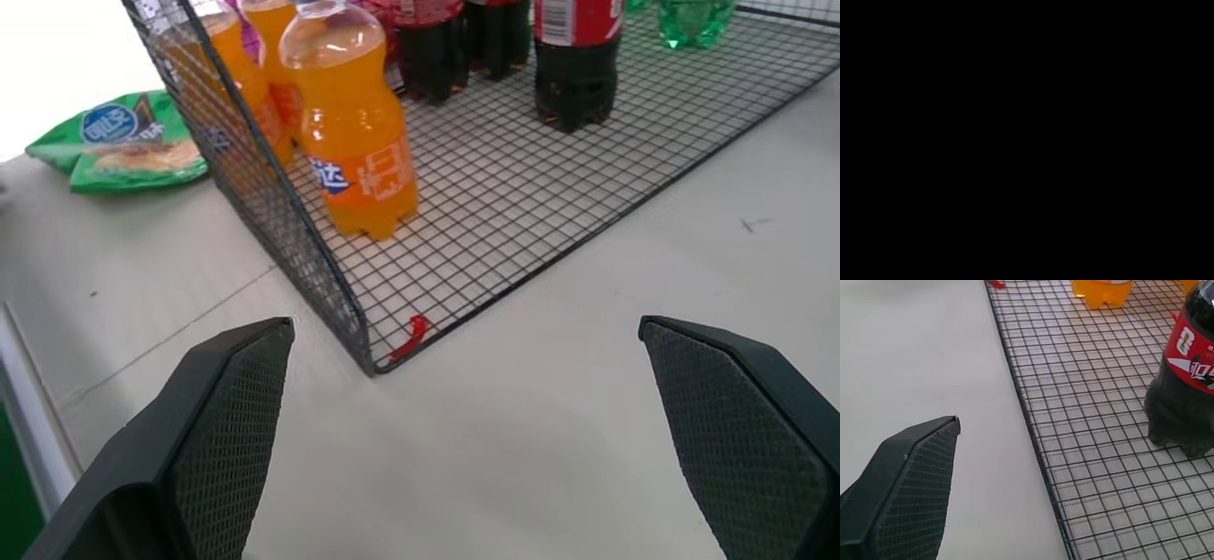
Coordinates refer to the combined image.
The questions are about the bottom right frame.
* **Distance (pixel <1188, 374>, pixel <921, 282>) (centimetres):** 28.4
* **Distance (pixel <920, 545>, pixel <884, 285>) (centimetres):** 35.1
* **Distance (pixel <1086, 406>, pixel <1144, 489>) (centimetres):** 7.7
